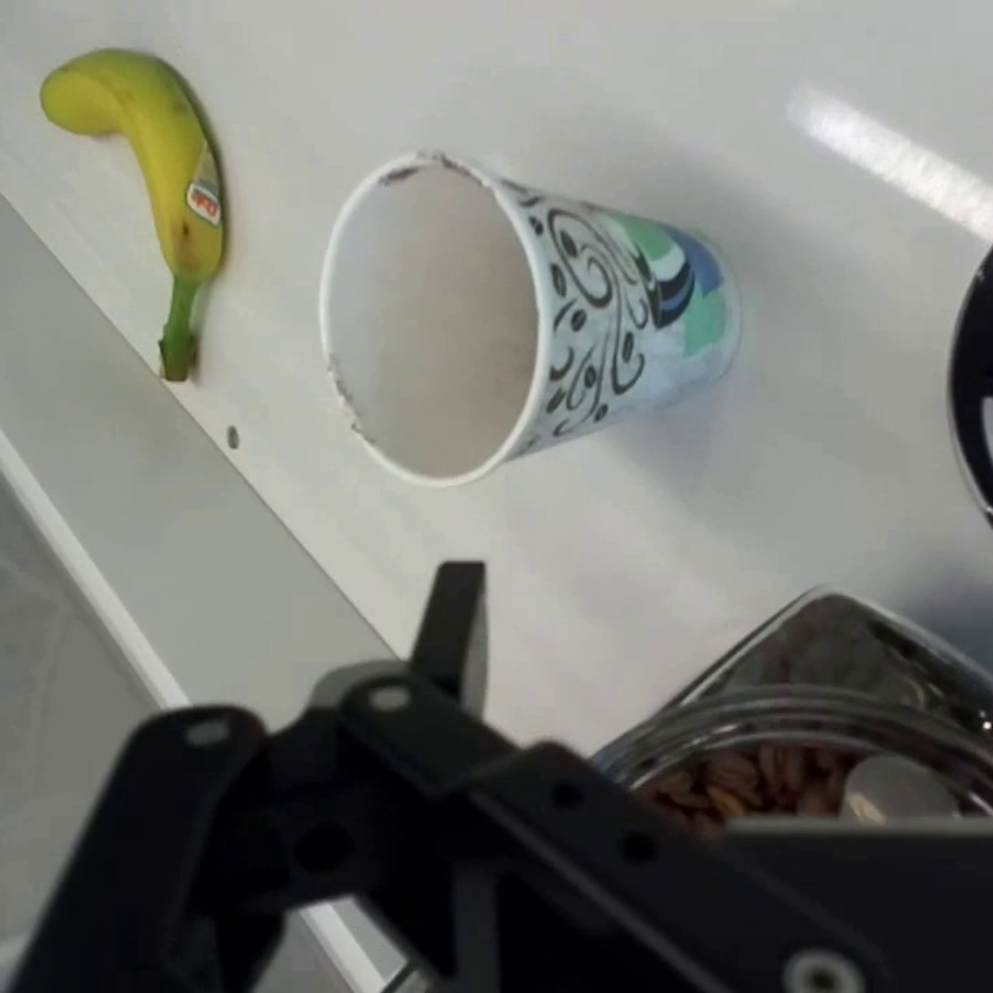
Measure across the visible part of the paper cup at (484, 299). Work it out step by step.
True size ≈ 11.4 cm
Opposite edges: (328, 362), (672, 226)
Size in pixels = √((672 - 328)² + (362 - 226)²) = 370 px
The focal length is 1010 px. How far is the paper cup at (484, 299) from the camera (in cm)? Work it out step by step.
Distance from the camera = focal length · true size / size in pixels = 1010 · 11.4 / 370 = 31.1 cm
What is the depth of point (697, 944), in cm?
7.1
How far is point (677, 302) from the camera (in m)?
0.303
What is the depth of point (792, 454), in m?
0.337
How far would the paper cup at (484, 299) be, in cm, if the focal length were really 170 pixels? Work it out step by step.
Distance from the camera = focal length · true size / size in pixels = 170 · 11.4 / 370 = 5.2 cm
